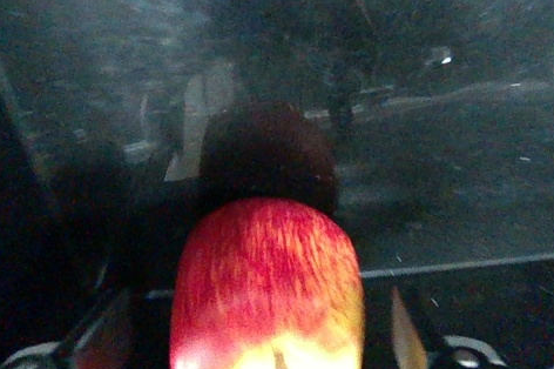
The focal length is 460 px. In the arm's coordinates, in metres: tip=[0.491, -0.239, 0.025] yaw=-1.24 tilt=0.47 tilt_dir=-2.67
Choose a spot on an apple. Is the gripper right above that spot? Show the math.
Apple: at (268, 320)
Spot straight below the gripper: (265, 298)
Gap right in the picture ≈ 0.002 m
Gap up in the picture ≈ 0.018 m (measured parallel to the ground, though from here the point appears below the landing spot)
Picture right, in the arm's axes = (cos(yaw), sin(yaw)) = (cos(-1.24), sin(-1.24)) = (0.325, -0.946)
Picture up, in the arm's axes = (-sin(yaw), cos(yaw)) = (0.946, 0.325)
Move = gap right × picture right + gap up × picture up = 0.002 × (0.325, -0.946) + 0.018 × (0.946, 0.325) = (0.018, 0.004) m
New position = tip + move = (0.491, -0.239) + (0.018, 0.004) = (0.509, -0.235) m
Length of the move = √(0.018² + 0.004²) = 0.018 m
Lined up (within 0.02 m)? 0.018 < 0.02, so yes
